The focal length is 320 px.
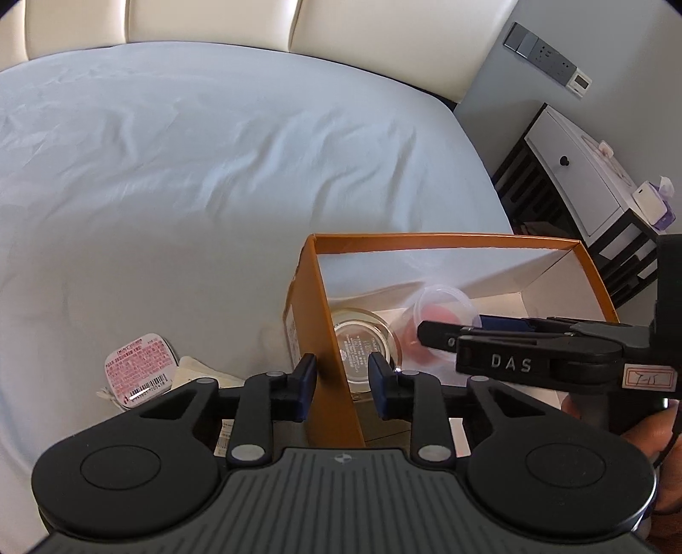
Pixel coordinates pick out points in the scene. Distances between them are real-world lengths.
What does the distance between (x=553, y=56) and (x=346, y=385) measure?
1.05 metres

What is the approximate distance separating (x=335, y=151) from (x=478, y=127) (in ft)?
2.23

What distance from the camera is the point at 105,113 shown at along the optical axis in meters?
0.36

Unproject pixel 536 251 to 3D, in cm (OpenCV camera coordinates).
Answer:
(18.5, -3.0, 26.1)

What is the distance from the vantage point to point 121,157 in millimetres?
316

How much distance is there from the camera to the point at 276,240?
31.0 centimetres

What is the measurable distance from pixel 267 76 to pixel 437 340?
586 millimetres

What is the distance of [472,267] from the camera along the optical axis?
10.06 inches

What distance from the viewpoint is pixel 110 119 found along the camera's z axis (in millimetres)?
352

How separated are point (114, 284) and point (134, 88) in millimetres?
442

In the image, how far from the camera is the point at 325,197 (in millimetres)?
362

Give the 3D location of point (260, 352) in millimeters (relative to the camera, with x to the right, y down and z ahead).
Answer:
(-66, 56, 247)

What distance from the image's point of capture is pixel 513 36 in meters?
0.58

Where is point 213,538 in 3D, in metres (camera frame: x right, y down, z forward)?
(-0.021, 0.041, 0.036)

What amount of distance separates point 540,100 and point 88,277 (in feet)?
3.74

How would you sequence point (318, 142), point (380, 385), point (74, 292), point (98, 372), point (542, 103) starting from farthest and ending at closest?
point (542, 103) → point (318, 142) → point (74, 292) → point (98, 372) → point (380, 385)

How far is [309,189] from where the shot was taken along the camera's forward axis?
36.2 centimetres

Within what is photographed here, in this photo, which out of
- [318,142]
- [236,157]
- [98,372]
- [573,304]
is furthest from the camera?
[318,142]

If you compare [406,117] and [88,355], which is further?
[406,117]

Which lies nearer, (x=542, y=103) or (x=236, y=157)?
(x=236, y=157)

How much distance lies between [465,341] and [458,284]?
12.1 centimetres

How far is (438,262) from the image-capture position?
23.0cm

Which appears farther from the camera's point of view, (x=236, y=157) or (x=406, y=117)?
(x=406, y=117)
